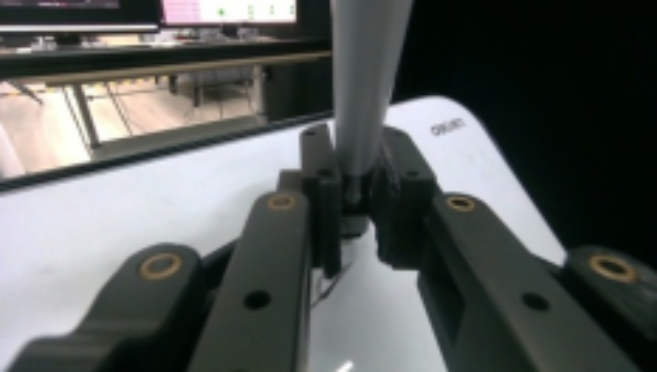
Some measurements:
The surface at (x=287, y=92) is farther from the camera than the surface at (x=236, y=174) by 1.66 m.
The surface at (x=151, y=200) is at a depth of 0.10 m.
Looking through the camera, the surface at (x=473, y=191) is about 0.17 m away.
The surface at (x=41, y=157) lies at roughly 2.01 m from the camera.
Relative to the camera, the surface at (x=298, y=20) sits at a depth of 1.47 m.
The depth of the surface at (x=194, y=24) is 1.34 m.
